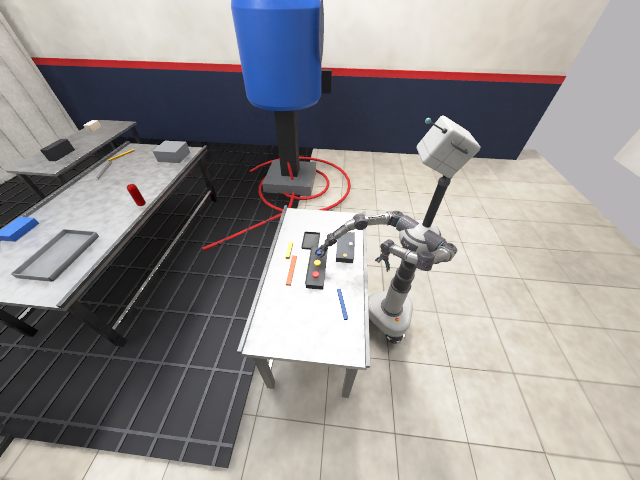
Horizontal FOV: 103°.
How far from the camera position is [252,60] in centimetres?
256.5

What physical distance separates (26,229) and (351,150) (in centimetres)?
431.2

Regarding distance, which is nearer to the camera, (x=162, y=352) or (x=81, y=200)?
(x=162, y=352)

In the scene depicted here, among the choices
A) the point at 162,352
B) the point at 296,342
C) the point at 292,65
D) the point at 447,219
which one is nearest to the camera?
the point at 296,342

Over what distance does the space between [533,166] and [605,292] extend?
265.8cm

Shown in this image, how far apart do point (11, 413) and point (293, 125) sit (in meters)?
3.582

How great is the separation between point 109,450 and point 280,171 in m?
3.385

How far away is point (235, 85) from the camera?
13.751 feet

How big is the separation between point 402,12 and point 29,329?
533.9 centimetres

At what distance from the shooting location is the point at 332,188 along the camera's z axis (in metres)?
3.909

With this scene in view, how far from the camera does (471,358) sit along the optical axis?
216.3 cm

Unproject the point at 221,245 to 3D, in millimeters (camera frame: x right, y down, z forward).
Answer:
(-1153, 64, 2994)

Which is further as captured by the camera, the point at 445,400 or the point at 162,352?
the point at 162,352

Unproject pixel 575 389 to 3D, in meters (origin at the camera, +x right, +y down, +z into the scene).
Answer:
(2.003, 1.172, 2.004)

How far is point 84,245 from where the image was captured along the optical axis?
76.01 inches

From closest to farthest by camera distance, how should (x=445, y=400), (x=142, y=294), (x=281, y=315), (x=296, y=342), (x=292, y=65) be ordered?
(x=296, y=342)
(x=281, y=315)
(x=445, y=400)
(x=142, y=294)
(x=292, y=65)

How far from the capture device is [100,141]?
3.409 metres

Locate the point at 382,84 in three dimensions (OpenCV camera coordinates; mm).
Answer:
(969, -2411, 3964)

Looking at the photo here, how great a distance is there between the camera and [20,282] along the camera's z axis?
1733 millimetres

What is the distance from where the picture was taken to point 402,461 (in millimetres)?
1696

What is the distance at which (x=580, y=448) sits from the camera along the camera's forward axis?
1.751 metres

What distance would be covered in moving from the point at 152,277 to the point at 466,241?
3499mm

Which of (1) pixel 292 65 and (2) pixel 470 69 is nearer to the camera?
(1) pixel 292 65
